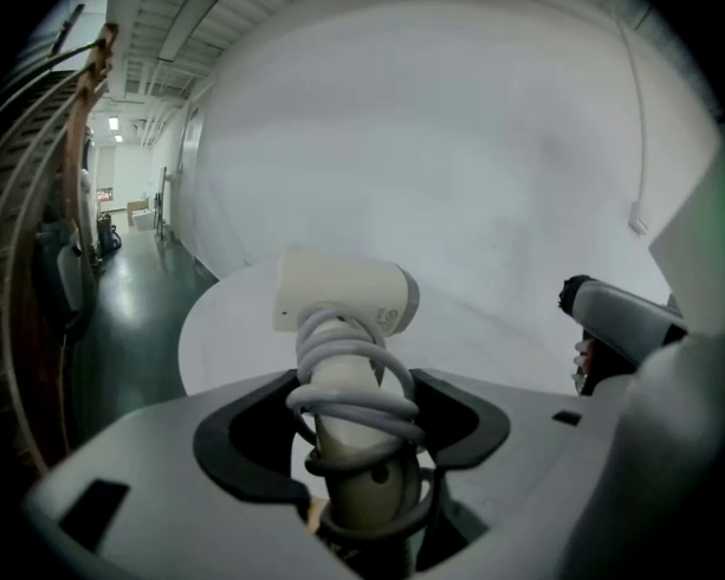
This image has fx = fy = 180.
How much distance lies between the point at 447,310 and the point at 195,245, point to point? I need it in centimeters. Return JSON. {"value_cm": 241.9}
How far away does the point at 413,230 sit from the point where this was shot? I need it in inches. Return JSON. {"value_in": 24.0}
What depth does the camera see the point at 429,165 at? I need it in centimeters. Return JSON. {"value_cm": 51.6}
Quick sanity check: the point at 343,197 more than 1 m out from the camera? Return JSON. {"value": false}
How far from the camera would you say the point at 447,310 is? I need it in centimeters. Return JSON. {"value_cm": 56.9}
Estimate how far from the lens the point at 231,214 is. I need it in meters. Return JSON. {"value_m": 1.067}
